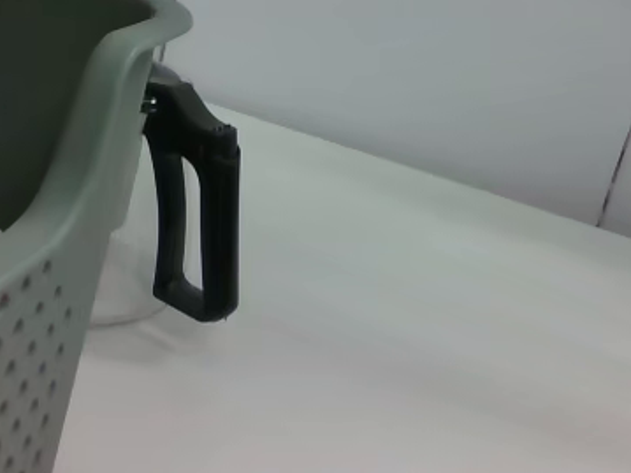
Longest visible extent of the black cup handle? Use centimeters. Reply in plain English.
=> It measures roughly 10.6 centimeters.
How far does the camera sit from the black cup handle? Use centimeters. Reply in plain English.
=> Roughly 47.2 centimeters from the viewpoint.
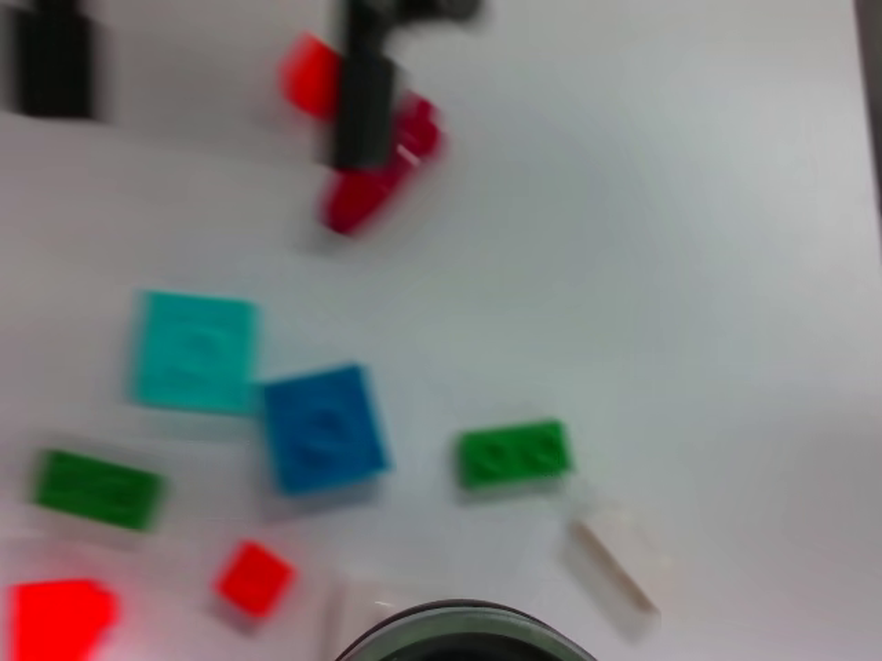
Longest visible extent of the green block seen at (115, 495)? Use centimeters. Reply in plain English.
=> It measures roughly 3.2 centimeters.
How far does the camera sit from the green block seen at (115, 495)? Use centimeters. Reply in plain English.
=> Roughly 22.6 centimeters from the viewpoint.
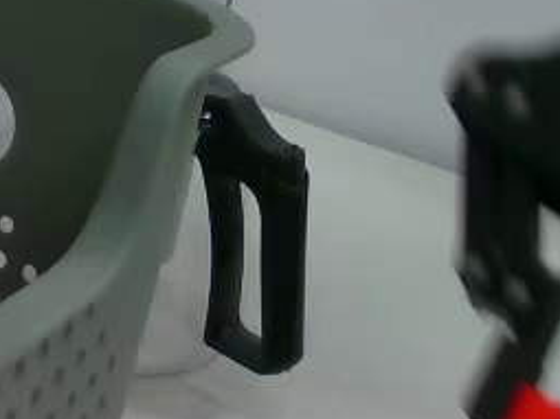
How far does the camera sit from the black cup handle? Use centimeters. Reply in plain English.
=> Roughly 50.0 centimeters from the viewpoint.
